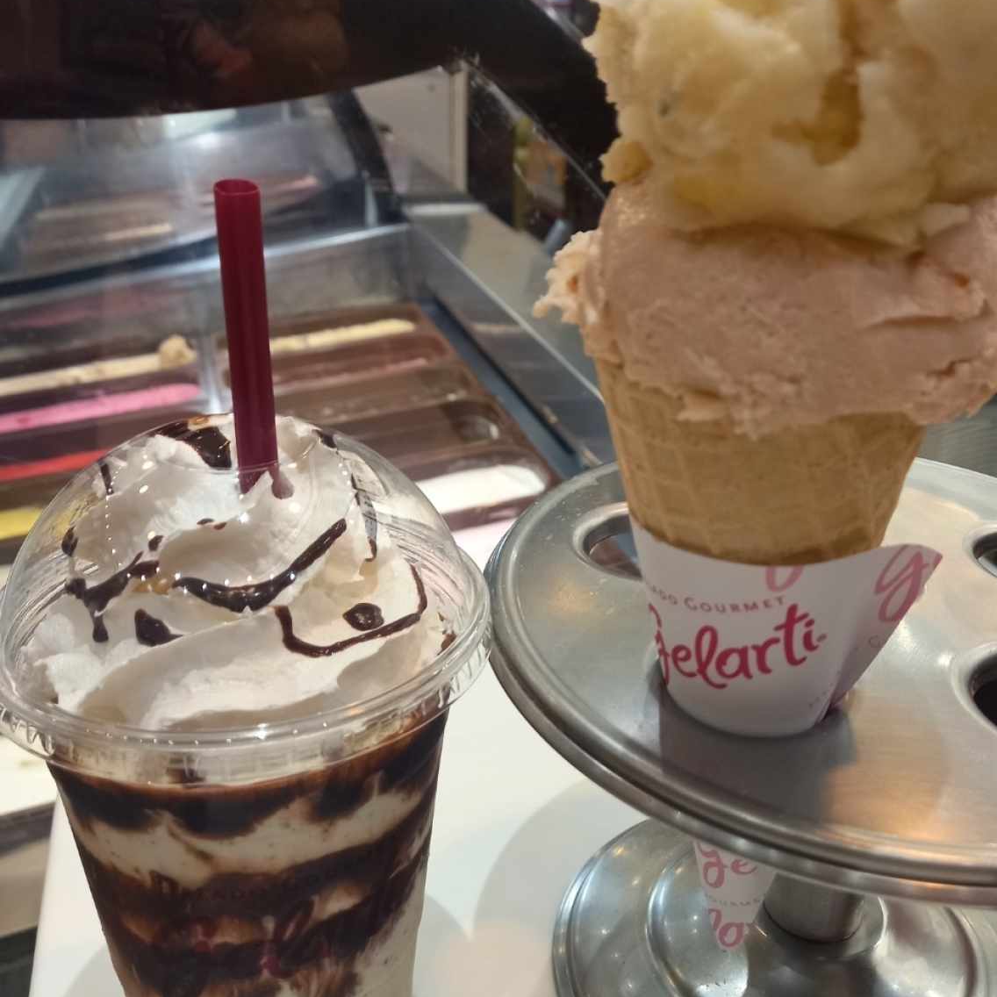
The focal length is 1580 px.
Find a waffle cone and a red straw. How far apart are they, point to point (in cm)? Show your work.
Waffle cone: pixel (756, 479), depth ≈ 29.3 cm
Red straw: pixel (246, 326), depth ≈ 29.5 cm
Difference across the image ≈ 9.9 cm
Depth difference = 29.5 - 29.3 = 0.2 cm
Distance = √(difference across the image² + depth difference²) = √(9.9² + 0.2²) = 9.9 cm
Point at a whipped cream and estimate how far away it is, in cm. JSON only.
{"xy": [232, 590], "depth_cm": 29.7}
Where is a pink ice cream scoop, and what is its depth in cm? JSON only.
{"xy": [792, 317], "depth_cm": 26.9}
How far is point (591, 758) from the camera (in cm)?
30.0
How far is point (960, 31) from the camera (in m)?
0.255
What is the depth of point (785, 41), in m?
0.257
